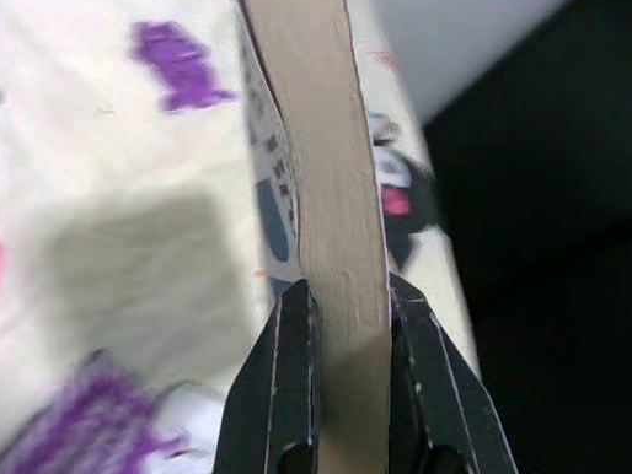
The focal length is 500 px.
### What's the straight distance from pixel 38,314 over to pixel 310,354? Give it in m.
Close to 0.313 m.

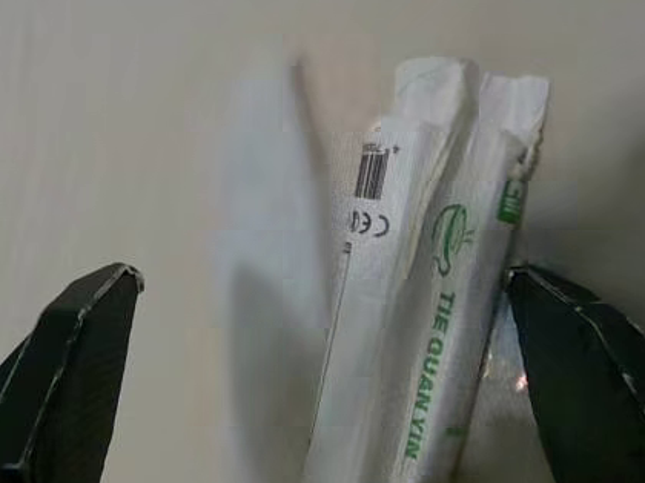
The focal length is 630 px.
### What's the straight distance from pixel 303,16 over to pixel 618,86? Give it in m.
Close to 0.071 m.

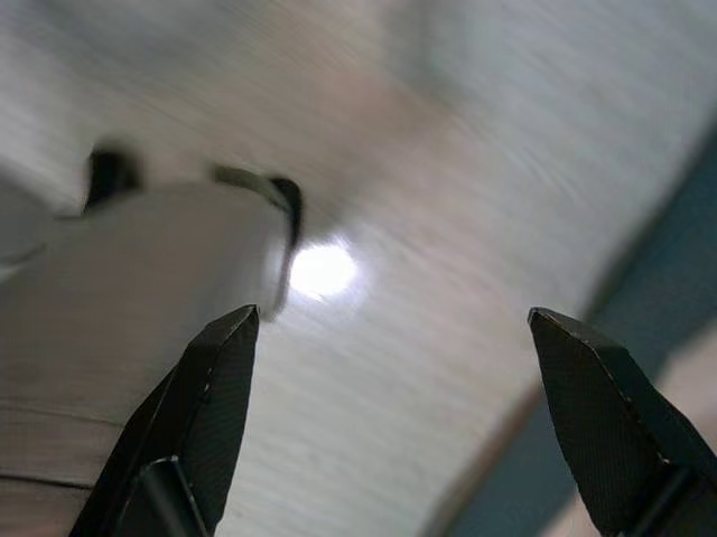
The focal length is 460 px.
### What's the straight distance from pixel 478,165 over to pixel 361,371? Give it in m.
Close to 0.304 m.

